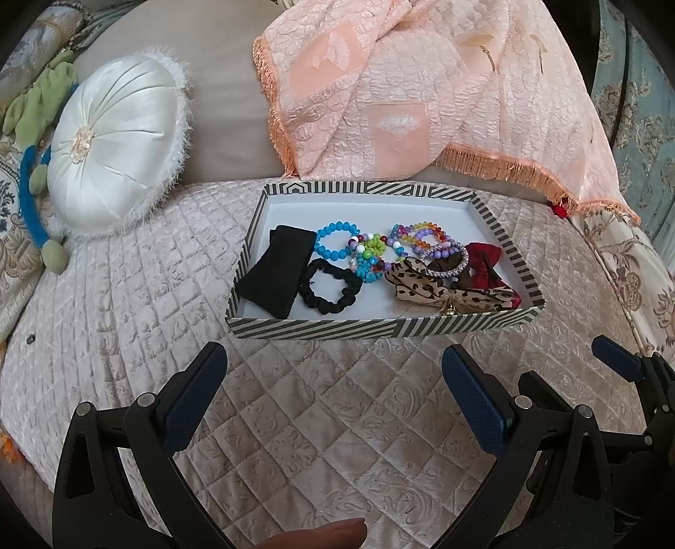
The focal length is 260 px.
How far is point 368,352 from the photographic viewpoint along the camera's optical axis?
0.224 meters

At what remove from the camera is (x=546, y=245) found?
0.338 m

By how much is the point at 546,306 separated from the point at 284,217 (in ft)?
1.244

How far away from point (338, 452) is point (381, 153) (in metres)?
0.426

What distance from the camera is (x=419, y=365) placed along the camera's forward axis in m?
0.215

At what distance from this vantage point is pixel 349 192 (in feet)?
1.192

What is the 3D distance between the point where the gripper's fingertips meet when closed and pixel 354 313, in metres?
0.122

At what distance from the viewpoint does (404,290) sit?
0.248 m

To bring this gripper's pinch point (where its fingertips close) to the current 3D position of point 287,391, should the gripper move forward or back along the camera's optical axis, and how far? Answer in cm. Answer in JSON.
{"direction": "forward", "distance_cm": 6.8}

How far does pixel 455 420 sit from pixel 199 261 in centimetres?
33.2

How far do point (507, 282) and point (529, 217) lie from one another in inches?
9.14

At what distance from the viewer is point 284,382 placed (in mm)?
204

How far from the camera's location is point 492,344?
0.743 feet

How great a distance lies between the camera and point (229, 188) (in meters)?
0.442

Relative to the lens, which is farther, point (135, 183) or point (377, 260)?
point (135, 183)

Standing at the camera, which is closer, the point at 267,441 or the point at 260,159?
the point at 267,441

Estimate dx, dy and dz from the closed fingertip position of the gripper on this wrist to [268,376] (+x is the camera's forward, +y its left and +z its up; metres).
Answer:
(0.076, 0.055, -0.050)

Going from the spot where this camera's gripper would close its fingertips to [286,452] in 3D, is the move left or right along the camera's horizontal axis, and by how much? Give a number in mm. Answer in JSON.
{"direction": "left", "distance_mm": 36}

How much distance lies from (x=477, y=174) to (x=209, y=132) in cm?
52.0

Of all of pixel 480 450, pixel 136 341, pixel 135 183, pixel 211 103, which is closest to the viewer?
pixel 480 450

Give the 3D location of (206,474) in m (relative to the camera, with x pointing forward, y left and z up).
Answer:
(0.140, 0.098, -0.152)

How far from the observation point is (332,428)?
0.177m

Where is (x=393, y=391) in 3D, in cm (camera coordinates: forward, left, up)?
(19.9, -4.9, -9.5)

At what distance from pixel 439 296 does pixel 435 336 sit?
0.040m

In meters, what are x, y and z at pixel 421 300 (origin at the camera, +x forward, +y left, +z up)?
(0.244, -0.085, -0.022)

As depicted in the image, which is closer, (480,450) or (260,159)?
(480,450)

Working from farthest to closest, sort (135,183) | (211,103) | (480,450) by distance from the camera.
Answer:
(211,103) → (135,183) → (480,450)
